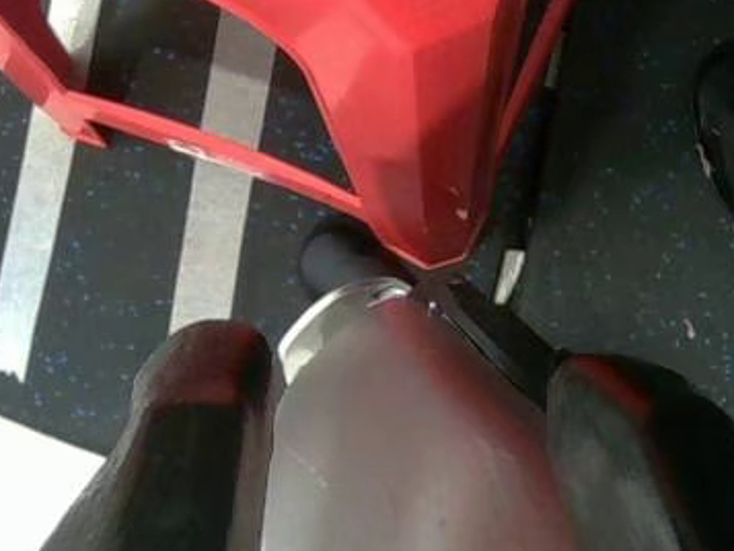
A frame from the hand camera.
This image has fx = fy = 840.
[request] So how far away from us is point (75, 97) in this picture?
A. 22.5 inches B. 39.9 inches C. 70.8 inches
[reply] A.
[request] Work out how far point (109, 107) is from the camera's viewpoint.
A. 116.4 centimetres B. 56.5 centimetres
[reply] B.
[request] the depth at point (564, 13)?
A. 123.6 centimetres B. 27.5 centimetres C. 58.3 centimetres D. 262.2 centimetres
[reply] C.
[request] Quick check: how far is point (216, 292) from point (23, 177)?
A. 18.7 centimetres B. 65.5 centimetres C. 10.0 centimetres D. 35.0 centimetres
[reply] A.
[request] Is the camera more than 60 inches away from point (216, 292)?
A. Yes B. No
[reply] B.
